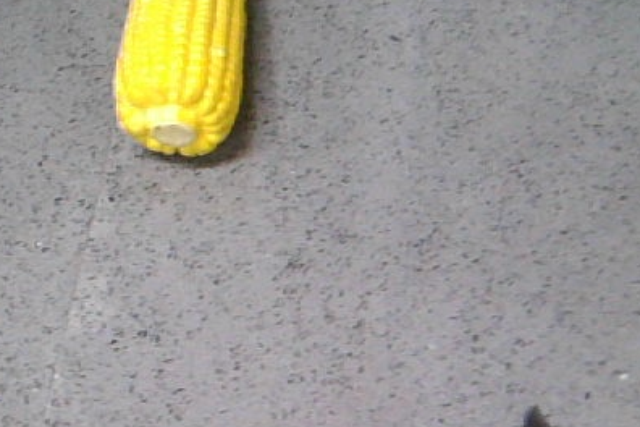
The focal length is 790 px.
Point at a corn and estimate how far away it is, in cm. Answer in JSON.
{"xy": [186, 28], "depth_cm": 31.8}
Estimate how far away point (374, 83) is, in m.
0.36
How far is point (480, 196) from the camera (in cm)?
32.3
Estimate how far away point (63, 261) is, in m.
0.32
